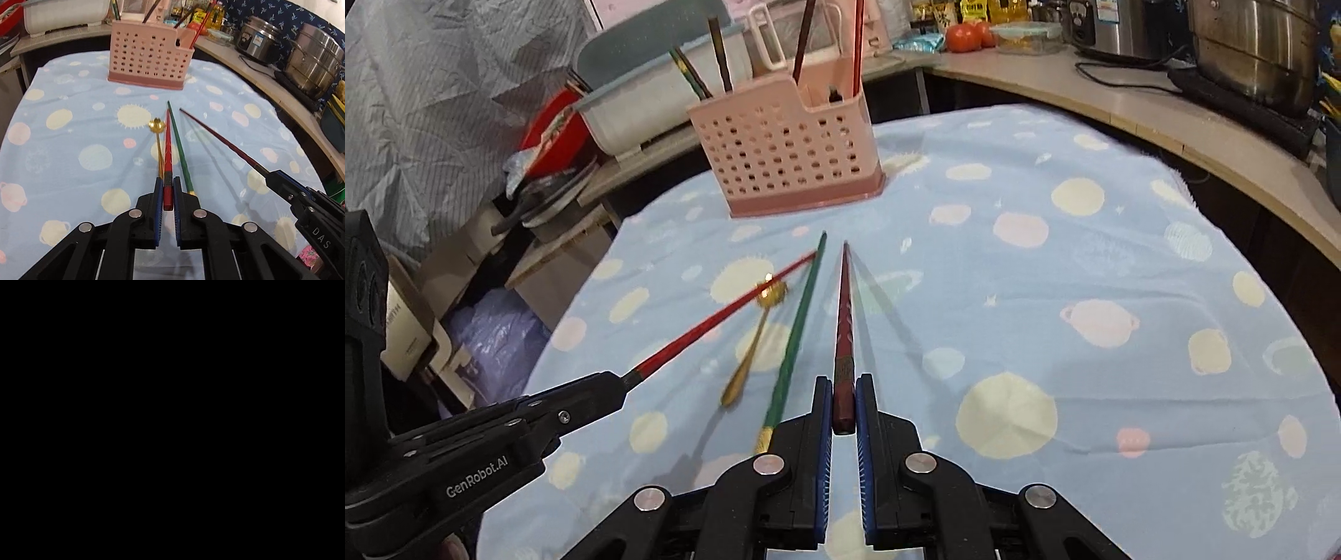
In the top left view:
farther from camera: the cloth near column 66, row 131 than the pink perforated plastic utensil holder near column 147, row 57? (Y/N) -> N
Is the surface at column 63, row 154 less than 15 centimetres away from where the picture was taken? (Y/N) -> N
How far is it from the pink perforated plastic utensil holder near column 147, row 57 over to the cloth near column 66, row 131? A rough figure will do. Write numbers in words. -> twenty-two centimetres
How far does the camera sit from the small golden spoon near column 158, row 137? A rough figure will do. Write numbers in words. -> twenty-seven centimetres
